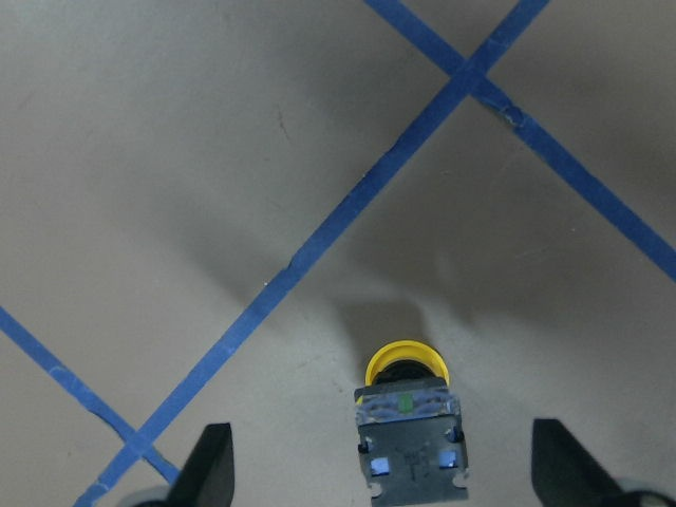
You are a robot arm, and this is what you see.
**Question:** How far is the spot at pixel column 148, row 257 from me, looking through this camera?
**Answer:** 23.8cm

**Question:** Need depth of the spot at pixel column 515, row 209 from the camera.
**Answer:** 22.1cm

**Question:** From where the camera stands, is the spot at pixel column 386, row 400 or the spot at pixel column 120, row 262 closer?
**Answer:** the spot at pixel column 386, row 400

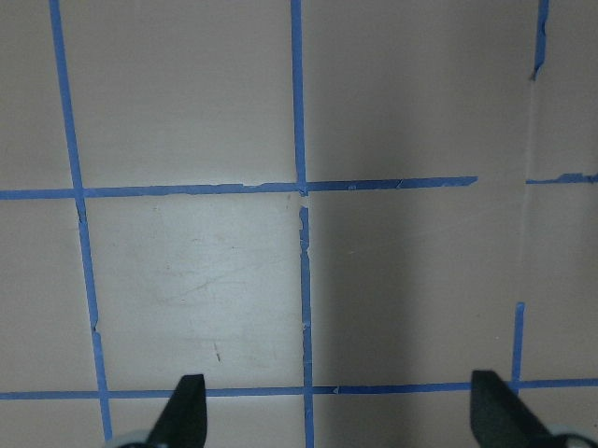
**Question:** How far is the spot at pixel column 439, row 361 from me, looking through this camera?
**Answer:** 50.1cm

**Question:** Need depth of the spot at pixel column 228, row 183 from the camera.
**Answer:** 46.3cm

